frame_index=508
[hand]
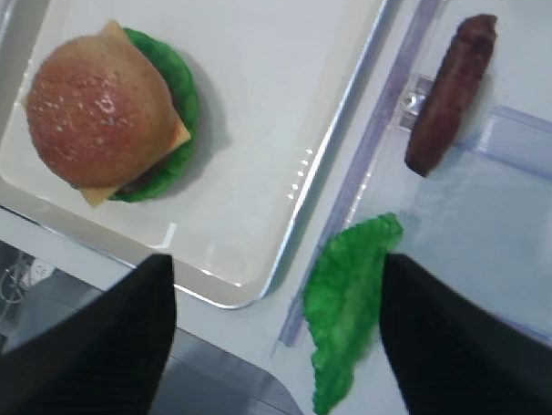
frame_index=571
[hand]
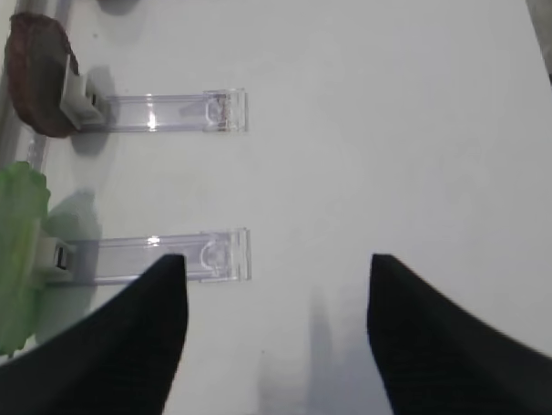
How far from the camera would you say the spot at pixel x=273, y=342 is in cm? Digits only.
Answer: 32.0
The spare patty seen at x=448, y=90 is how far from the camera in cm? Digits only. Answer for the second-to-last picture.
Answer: 20.0
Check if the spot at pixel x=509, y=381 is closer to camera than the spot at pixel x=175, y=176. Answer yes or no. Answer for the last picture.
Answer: yes
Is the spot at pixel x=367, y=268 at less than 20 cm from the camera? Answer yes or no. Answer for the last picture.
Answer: no
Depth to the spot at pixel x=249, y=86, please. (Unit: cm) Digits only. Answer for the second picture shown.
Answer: 39.2
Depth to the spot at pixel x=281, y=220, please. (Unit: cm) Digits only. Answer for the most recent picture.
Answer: 35.1
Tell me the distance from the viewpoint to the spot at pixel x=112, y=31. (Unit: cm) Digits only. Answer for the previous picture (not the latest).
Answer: 27.1
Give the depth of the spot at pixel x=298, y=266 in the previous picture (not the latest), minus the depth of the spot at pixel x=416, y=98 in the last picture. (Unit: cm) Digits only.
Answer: -7.2
